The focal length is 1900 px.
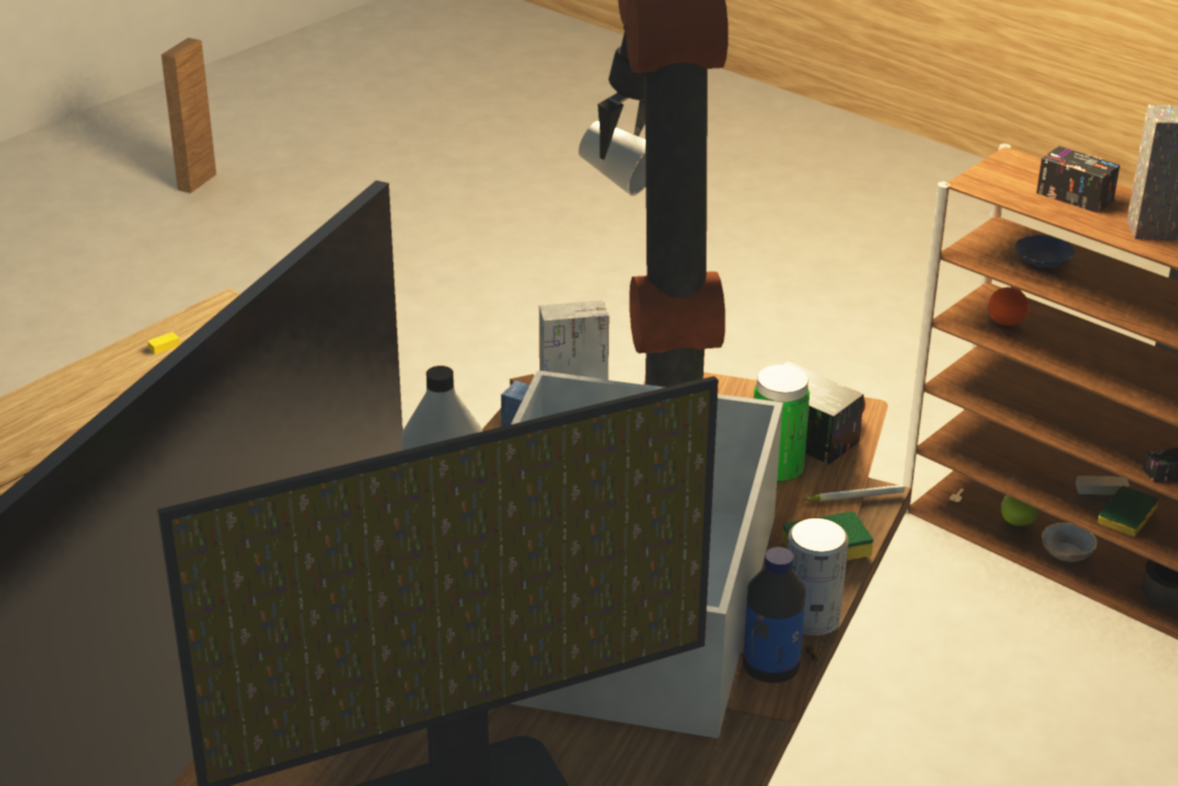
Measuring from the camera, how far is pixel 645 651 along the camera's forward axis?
1896 millimetres

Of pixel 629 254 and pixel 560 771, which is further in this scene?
pixel 629 254

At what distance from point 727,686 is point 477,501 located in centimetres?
46.8

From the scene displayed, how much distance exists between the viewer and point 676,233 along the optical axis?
7.631ft

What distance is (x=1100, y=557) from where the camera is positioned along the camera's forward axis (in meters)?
3.730

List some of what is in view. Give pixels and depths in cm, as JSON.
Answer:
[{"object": "pen", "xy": [857, 493], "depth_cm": 237.5}, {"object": "can", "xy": [820, 572], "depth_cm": 210.2}]

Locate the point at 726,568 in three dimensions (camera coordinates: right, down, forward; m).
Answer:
(0.163, 0.208, 2.256)

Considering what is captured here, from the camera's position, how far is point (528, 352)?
4.361 metres

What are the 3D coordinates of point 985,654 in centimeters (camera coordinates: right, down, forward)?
(72.7, 48.0, 349.3)

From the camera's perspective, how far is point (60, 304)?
453.1 centimetres

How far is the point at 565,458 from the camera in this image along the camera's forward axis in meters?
1.725

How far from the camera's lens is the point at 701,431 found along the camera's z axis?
1777 millimetres

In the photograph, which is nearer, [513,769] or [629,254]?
[513,769]

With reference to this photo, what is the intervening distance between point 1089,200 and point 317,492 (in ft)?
6.915

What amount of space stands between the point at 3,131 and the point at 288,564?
395.1 cm

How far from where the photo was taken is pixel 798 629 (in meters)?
2.064

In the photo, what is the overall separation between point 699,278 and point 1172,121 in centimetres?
120.0

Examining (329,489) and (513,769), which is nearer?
(329,489)
